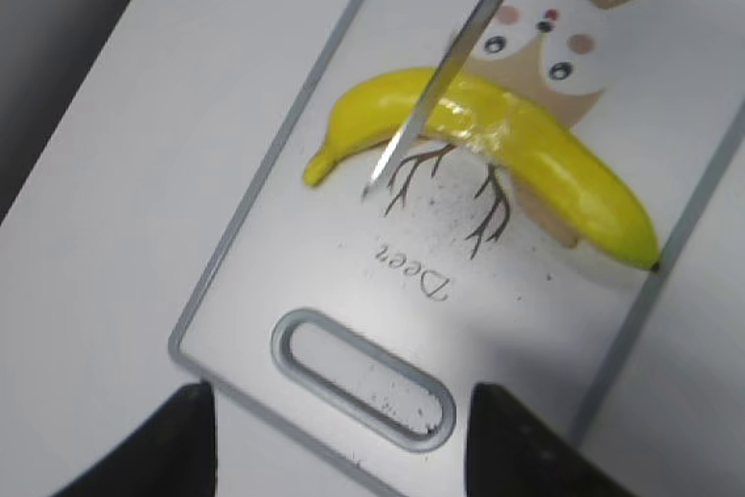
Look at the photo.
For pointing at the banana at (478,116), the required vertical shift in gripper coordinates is up.
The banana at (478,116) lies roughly 23.5 centimeters from the fingertips.
